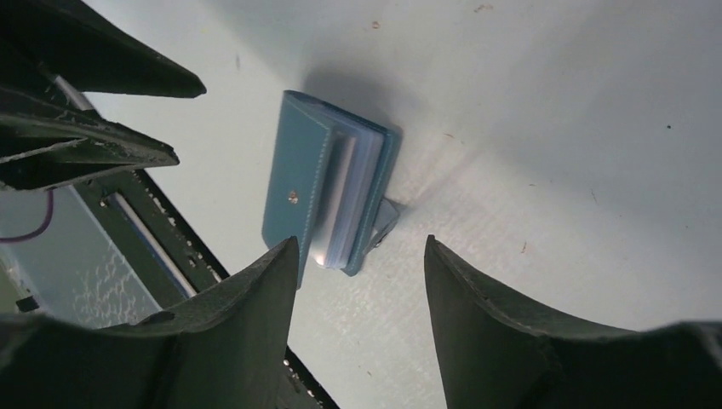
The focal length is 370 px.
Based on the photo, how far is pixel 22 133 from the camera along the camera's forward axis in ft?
0.513

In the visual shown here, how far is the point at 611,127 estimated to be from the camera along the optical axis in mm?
158

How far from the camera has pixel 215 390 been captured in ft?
0.216

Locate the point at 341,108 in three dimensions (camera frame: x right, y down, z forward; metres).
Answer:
(-0.014, -0.060, 0.228)

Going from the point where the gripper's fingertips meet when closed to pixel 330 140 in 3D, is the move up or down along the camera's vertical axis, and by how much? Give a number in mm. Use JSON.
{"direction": "up", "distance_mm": 49}

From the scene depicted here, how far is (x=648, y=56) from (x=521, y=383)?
5.97 inches

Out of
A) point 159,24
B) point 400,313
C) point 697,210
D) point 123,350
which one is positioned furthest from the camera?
point 159,24

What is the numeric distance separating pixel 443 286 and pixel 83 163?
0.177m

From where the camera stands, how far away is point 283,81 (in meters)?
0.247

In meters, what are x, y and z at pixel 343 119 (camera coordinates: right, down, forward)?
(-0.012, -0.047, 0.205)

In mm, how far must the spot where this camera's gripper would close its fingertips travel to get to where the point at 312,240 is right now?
74

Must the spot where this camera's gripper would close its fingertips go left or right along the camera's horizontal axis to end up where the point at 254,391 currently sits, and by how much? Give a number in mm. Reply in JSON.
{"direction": "left", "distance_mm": 25}

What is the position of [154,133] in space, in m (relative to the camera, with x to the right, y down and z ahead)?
(-0.199, -0.068, 0.346)

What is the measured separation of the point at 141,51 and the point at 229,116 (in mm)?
113

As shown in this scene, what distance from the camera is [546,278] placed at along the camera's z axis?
18.8cm

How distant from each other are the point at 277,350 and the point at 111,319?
1.739 feet

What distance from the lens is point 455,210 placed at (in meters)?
0.205

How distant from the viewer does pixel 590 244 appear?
0.173 m

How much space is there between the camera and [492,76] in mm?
178

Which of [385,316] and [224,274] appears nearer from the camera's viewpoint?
[385,316]

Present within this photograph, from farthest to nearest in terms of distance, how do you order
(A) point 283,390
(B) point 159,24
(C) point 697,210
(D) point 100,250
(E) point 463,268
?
1. (D) point 100,250
2. (A) point 283,390
3. (B) point 159,24
4. (C) point 697,210
5. (E) point 463,268

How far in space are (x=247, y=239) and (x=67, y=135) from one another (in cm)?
16.7

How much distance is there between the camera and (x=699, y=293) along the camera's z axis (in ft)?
0.511

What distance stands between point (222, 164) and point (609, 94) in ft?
0.877

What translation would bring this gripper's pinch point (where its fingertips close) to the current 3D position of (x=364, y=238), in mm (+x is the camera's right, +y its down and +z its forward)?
(2, 4, 82)

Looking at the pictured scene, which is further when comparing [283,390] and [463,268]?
[283,390]

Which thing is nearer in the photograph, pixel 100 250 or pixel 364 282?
pixel 364 282
